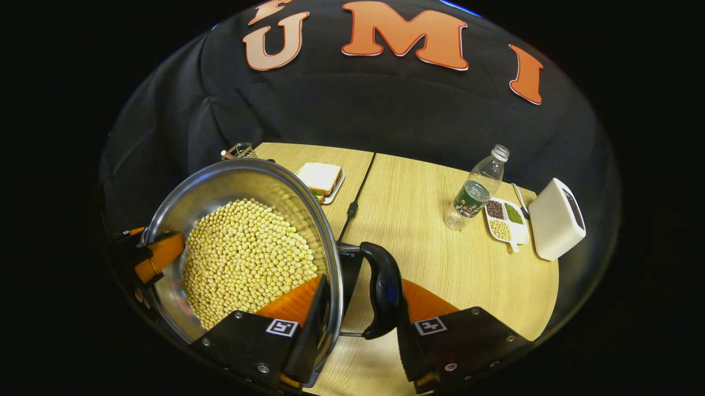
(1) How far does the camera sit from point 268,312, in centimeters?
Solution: I'd estimate 7.4 centimetres.
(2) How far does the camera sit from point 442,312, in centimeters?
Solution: I'd estimate 7.1 centimetres.
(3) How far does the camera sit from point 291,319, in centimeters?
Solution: I'd estimate 7.2 centimetres.
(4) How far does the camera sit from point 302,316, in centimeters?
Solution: I'd estimate 7.7 centimetres.
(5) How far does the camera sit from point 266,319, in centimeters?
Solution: I'd estimate 6.2 centimetres.
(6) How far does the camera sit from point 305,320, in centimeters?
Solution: I'd estimate 7.3 centimetres.
